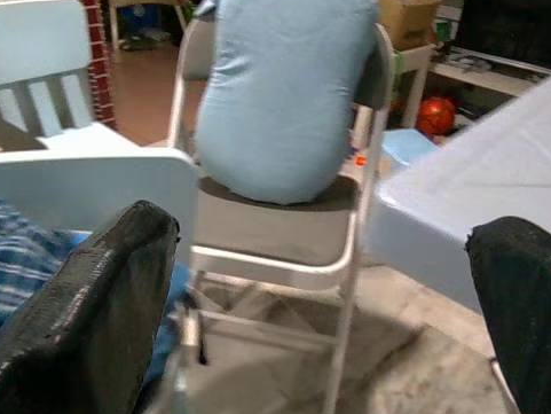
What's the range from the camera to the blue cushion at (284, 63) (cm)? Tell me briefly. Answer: I'd estimate 86.4 cm.
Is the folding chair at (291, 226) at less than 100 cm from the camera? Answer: Yes.
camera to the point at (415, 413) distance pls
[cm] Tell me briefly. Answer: The camera is 98.7 cm from the point at (415, 413).
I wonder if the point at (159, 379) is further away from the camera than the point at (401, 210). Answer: Yes.
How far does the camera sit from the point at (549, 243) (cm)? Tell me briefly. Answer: Around 8.2 cm.
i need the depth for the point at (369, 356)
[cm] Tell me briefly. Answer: It's roughly 110.7 cm from the lens.
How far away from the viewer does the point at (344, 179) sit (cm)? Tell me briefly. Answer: The point at (344, 179) sits about 100.4 cm away.
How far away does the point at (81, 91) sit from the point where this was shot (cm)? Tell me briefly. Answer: The camera is 138.9 cm from the point at (81, 91).
